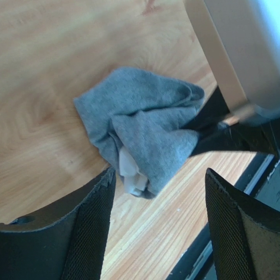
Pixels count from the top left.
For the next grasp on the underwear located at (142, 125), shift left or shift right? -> left
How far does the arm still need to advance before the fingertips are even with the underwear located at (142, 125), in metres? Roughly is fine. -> 0.04 m
